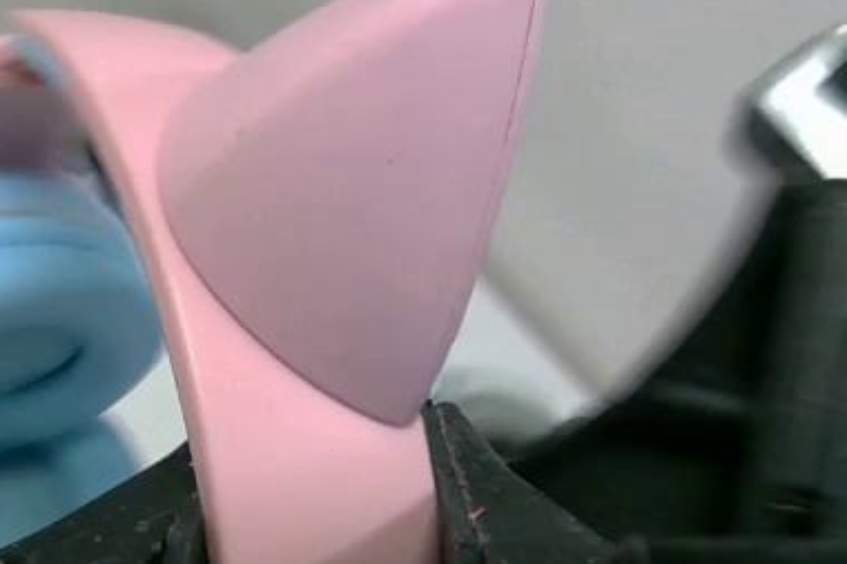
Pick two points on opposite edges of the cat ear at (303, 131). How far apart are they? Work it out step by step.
Physical size ≈ 3.5 cm
Opposite edges: (192, 96), (500, 195)
Apparent size = sqrt((500 - 192)^2 + (195 - 96)^2) = 324 px
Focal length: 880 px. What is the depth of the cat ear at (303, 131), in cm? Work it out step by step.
Distance = focal length * physical size / apparent size = 880 * 3.5 / 324 = 9.5 cm
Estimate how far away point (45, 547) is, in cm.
8.1
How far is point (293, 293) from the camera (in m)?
0.09
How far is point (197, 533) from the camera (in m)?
0.09
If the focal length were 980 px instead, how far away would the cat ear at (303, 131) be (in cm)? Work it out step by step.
Distance = focal length * physical size / apparent size = 980 * 3.5 / 324 = 10.6 cm
